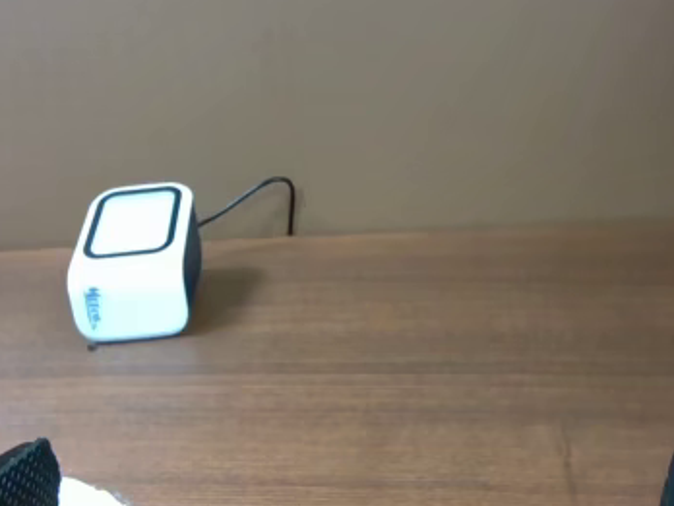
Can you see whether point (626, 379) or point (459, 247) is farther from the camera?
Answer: point (459, 247)
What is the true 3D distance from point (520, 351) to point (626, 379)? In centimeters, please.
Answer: 7.0 cm
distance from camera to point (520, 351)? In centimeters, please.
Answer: 43.1 cm
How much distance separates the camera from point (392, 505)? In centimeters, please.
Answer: 32.3 cm
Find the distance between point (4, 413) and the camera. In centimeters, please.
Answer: 42.9 cm
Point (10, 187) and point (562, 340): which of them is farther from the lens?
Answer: point (10, 187)
